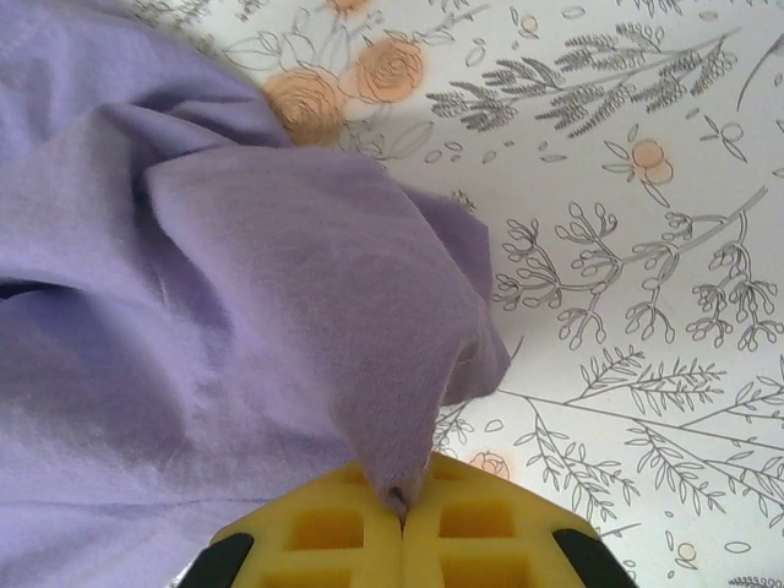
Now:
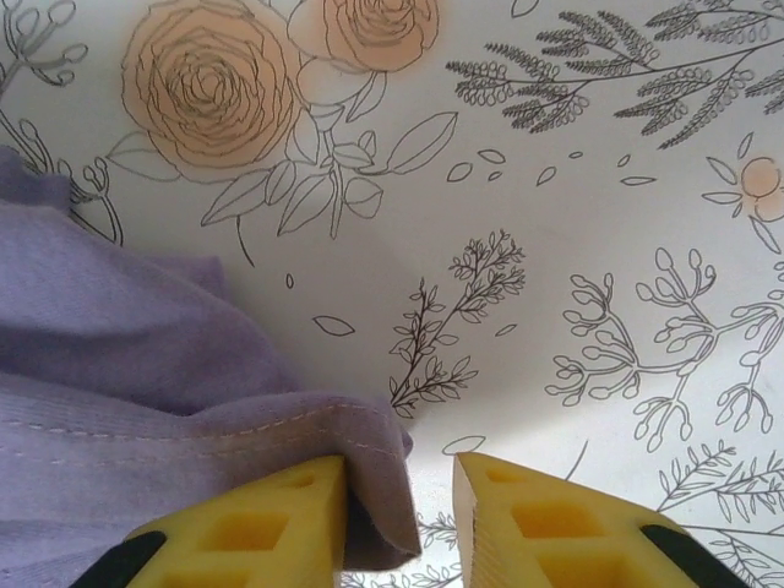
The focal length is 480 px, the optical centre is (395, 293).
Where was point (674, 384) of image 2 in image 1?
[589, 299]
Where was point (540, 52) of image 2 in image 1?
[484, 84]
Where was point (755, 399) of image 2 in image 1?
[657, 315]
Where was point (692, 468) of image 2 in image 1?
[608, 366]
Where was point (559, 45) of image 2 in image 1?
[496, 79]
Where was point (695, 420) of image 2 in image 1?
[607, 328]
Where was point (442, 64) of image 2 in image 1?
[423, 95]
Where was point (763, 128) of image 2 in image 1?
[646, 121]
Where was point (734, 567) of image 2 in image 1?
[650, 454]
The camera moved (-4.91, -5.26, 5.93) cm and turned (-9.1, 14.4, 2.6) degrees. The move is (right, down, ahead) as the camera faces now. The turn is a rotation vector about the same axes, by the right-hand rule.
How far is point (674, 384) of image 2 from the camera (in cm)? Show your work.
In image 1: (589, 299)
Lens distortion: small
With the camera's turn undone = (589, 299) rotated by (9.1, -14.4, -2.6) degrees = (459, 218)
Disparity in x = 459 - 674 = -215 px
Pixels from centre = 459 - 395 = 64 px
Depth = (focal length * move right - pixels from centre * move ahead) / disparity = (480 * (-4.91) - 64 * 5.93) / (-215) = (-2356.8 - 379.52) / (-215) = -2736.32 / (-215) = 12.7 cm
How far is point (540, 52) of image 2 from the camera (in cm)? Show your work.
In image 1: (484, 84)
Lens distortion: small
With the camera's turn undone = (484, 84) rotated by (9.1, -14.4, -2.6) degrees = (352, -12)
Disparity in x = 352 - 540 = -188 px
Pixels from centre = 352 - 395 = -43 px
Depth = (focal length * move right - pixels from centre * move ahead) / disparity = (480 * (-4.91) - (-43) * 5.93) / (-188) = (-2356.8 - (-254.99)) / (-188) = -2101.81 / (-188) = 11.2 cm
